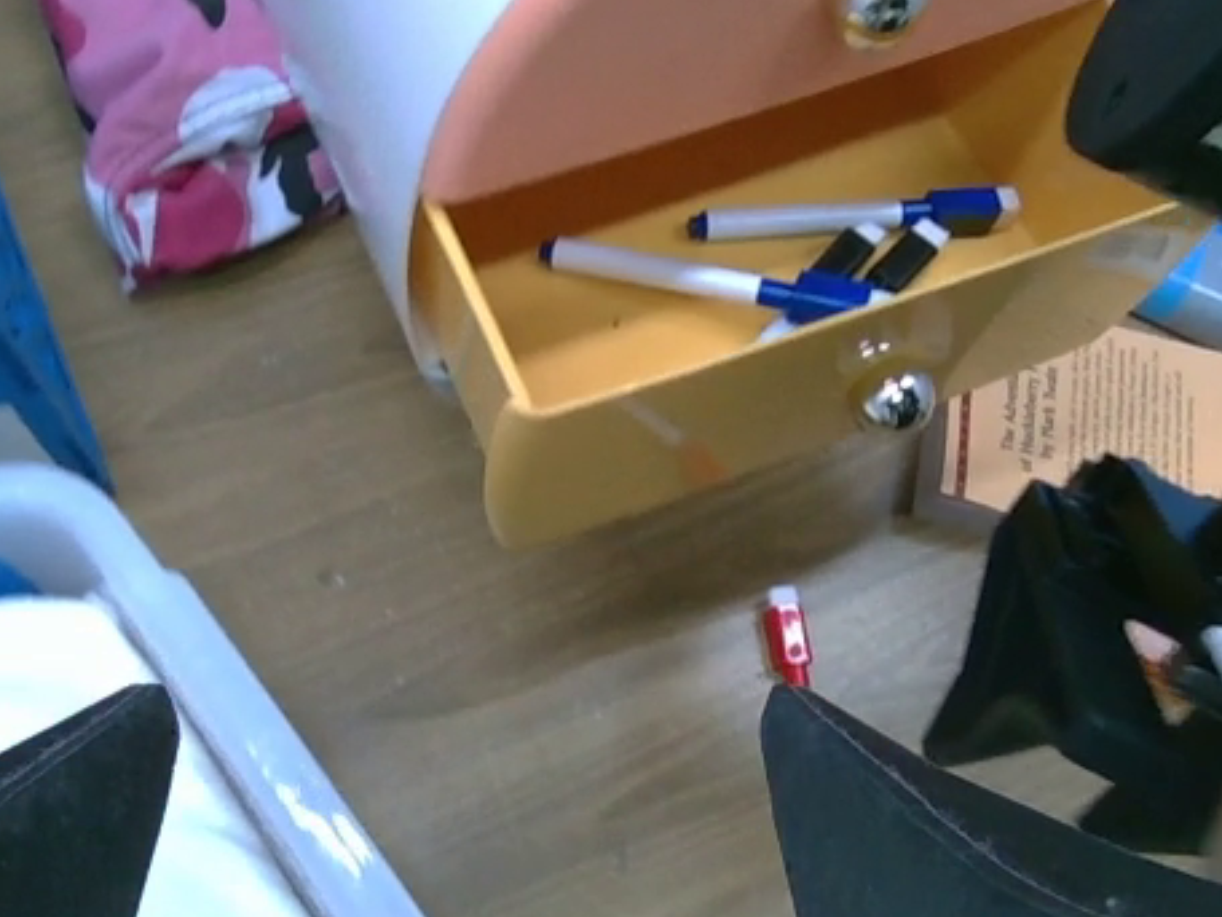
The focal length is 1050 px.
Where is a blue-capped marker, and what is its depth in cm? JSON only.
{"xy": [982, 207], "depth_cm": 34.5}
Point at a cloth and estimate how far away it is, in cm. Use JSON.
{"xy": [210, 167], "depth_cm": 44.3}
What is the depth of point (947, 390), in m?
0.319
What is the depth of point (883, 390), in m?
0.287
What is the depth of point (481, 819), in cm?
38.1
